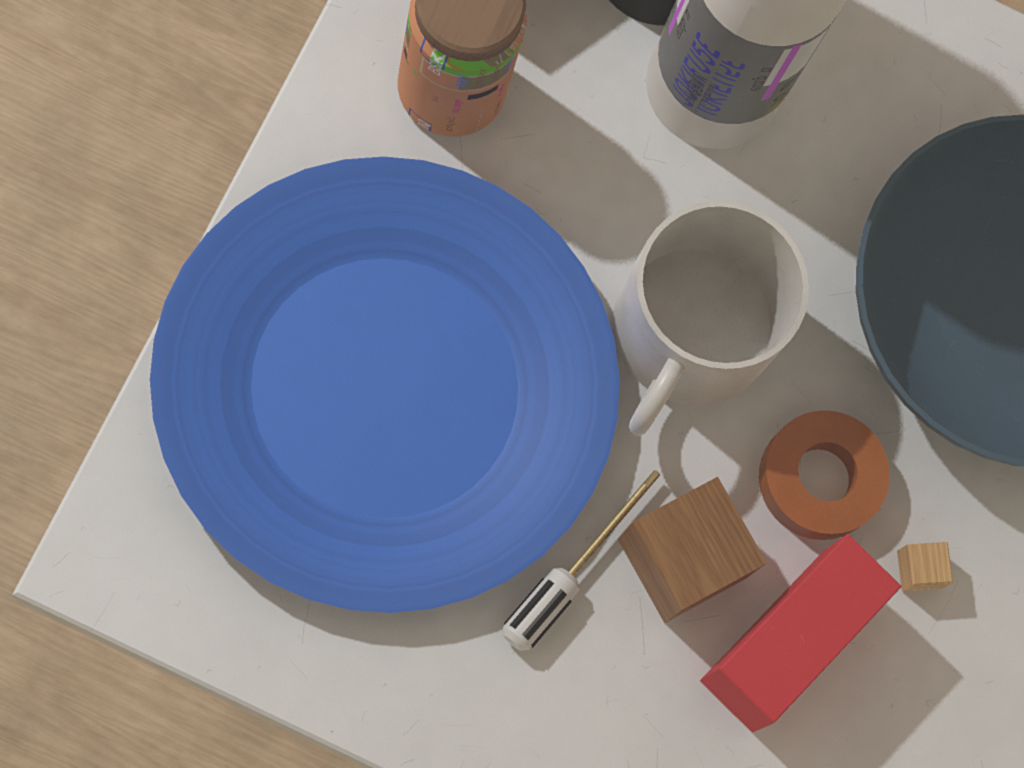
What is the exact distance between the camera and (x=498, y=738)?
3.854 ft

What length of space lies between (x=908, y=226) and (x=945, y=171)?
0.036 meters

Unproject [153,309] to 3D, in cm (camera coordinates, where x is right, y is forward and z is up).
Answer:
(-33.2, 211.9, 6.9)

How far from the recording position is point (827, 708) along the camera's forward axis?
119.7cm

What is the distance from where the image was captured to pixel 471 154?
1.249 meters

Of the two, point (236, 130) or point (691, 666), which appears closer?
point (691, 666)

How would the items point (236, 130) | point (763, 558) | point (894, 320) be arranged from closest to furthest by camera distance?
point (763, 558)
point (894, 320)
point (236, 130)

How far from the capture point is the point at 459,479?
120.1 centimetres

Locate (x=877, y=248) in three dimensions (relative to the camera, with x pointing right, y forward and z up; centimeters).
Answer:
(19.7, 123.3, 7.3)

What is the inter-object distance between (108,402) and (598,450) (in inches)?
38.91

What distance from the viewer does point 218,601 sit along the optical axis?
3.857ft

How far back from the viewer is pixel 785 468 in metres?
1.206

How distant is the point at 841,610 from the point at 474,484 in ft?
0.661

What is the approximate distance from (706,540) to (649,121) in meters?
0.249

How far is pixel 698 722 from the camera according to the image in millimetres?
1188

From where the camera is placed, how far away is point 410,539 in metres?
1.186

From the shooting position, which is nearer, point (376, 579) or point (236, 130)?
point (376, 579)
